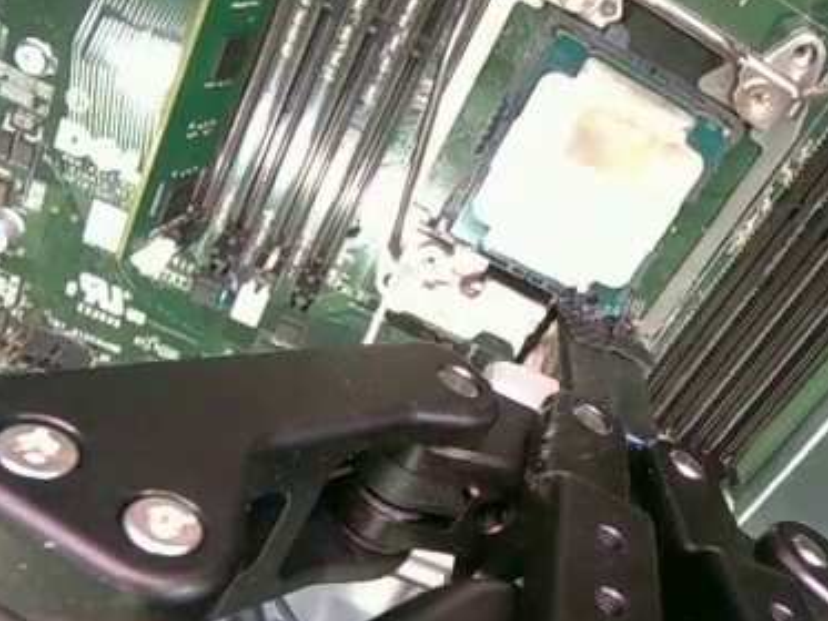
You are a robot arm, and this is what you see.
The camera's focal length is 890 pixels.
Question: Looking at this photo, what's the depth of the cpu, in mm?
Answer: 200 mm.

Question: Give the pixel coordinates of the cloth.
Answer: I can't tell, because I don't see any cloth.

